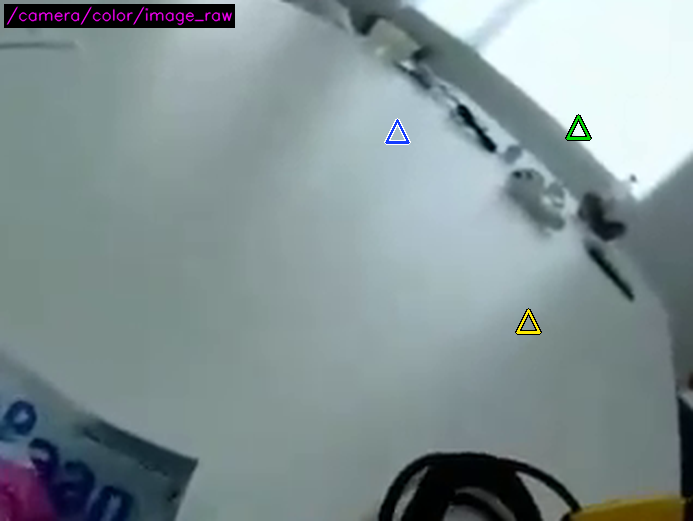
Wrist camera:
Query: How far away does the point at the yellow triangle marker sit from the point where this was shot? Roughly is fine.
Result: Depth: 0.36 m.
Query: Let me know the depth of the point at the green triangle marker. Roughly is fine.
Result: Roughly 1.99 m.
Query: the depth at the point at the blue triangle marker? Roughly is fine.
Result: 0.56 m, roughly.
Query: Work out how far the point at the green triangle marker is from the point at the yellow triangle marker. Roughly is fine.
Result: About 2.02 m, straight-line.
